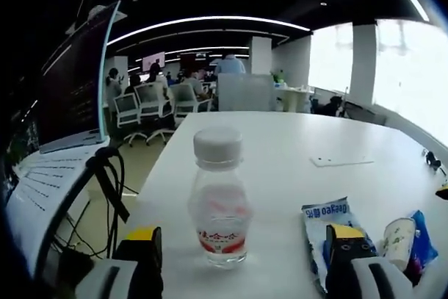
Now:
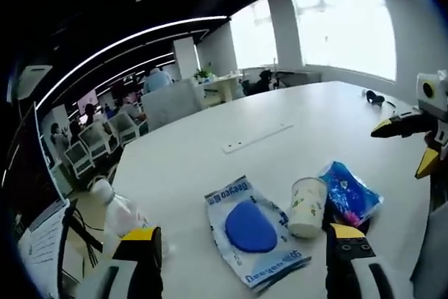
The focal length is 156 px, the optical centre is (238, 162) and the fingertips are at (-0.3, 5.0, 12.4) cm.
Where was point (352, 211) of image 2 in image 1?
[419, 259]
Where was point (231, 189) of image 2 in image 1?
[333, 208]
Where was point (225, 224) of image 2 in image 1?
[323, 244]
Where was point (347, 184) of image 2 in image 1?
[420, 234]
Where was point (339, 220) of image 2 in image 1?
[410, 264]
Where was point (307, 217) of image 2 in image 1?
[404, 255]
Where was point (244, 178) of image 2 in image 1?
[346, 200]
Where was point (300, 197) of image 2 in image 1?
[401, 235]
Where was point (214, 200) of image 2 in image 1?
[314, 213]
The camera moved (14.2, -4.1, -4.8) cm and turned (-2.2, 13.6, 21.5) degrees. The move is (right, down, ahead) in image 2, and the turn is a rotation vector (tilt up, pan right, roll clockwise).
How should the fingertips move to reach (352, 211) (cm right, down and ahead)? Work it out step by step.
In image 1: (419, 259)
Lens distortion: too large to triangulate
Depth by eye ≈ 20.4 cm
Right of the camera ≈ 19.5 cm
Down from the camera ≈ 8.4 cm
From the fingertips = (right, down, depth) − fingertips = (19.5, 8.4, 20.4) − (-0.3, 5.0, 12.4) = (19.8, 3.4, 8.0) cm
If I closed now, would that point be between the fingertips? no
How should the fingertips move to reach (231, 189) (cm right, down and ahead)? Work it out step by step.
In image 1: (333, 208)
Lens distortion: too large to triangulate
Depth by eye ≈ 32.0 cm
Right of the camera = (x − centre x) × depth ÷ focal length = (231 − 238) × 32.0 ÷ 156 = -1.4 cm
Down from the camera = (y − centre y) × depth ÷ focal length = (189 − 162) × 32.0 ÷ 156 = 5.5 cm
From the fingertips = (right, down, depth) − fingertips = (-1.4, 5.5, 32.0) − (-0.3, 5.0, 12.4) = (-1.1, 0.5, 19.6) cm
If I closed now, would that point be between the fingertips? no
